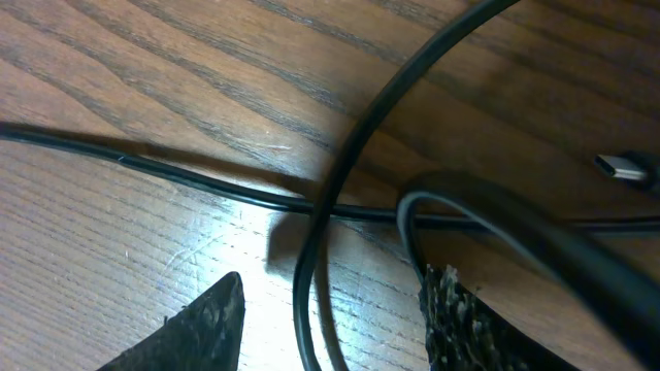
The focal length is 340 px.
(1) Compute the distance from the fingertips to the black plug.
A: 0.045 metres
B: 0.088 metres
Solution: B
